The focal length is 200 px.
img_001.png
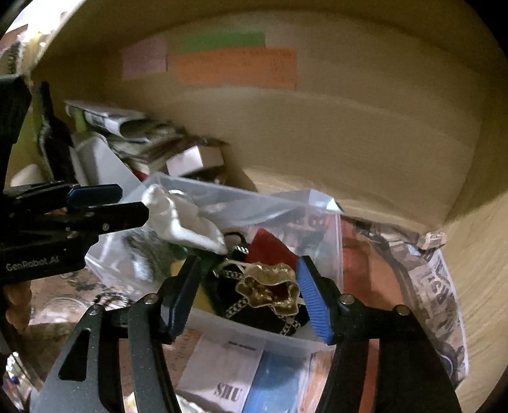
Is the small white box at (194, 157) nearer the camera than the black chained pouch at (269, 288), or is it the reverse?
the black chained pouch
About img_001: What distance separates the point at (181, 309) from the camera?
approx. 7.3 centimetres
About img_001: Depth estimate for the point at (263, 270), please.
approx. 15.5 centimetres
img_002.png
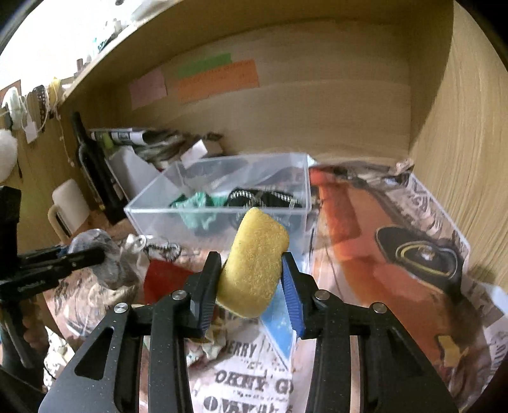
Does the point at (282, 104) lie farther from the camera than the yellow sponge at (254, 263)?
yes
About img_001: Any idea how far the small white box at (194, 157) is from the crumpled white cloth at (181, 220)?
approx. 12.7 centimetres
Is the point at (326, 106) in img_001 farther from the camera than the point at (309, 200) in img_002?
yes
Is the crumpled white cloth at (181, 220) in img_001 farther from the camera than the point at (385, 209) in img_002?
no
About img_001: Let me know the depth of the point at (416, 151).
approx. 21.8 centimetres
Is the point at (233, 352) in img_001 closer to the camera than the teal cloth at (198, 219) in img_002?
yes
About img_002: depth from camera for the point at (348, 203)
approx. 29.7 centimetres
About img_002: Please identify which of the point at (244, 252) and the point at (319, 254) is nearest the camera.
the point at (244, 252)
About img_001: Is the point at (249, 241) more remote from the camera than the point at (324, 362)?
yes
